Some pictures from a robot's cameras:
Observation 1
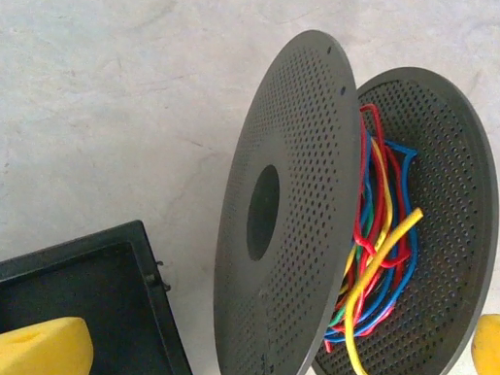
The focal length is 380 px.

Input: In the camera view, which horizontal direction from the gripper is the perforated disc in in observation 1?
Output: right
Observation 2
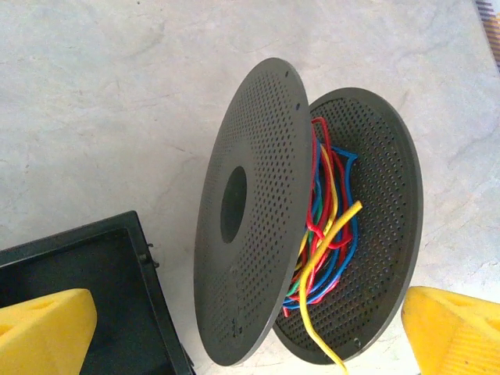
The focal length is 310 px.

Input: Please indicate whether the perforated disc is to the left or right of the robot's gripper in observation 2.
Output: right
